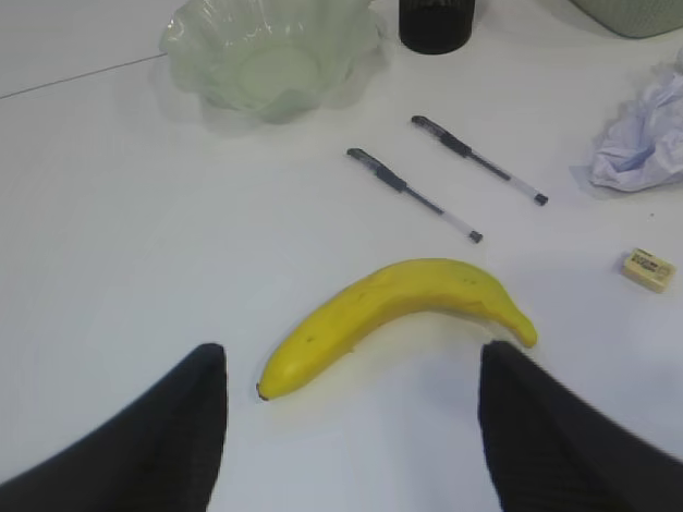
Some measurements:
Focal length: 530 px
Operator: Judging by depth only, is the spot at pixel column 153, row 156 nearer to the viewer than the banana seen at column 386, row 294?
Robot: no
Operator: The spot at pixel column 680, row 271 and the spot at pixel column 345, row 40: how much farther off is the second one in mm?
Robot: about 136 mm
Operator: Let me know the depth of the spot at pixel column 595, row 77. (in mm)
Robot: about 534 mm
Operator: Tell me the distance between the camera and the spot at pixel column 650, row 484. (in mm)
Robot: about 68 mm
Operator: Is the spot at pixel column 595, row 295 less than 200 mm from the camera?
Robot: no
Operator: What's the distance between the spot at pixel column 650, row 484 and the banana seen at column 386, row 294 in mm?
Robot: about 315 mm
